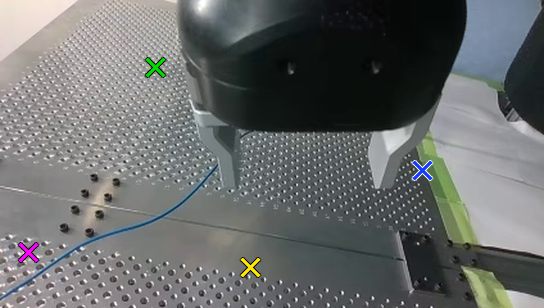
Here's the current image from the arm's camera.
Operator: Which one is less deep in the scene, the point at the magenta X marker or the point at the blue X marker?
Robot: the point at the magenta X marker
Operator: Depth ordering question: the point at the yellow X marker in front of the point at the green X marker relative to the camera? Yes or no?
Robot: yes
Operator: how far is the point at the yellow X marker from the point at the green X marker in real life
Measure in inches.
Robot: 19.3 in
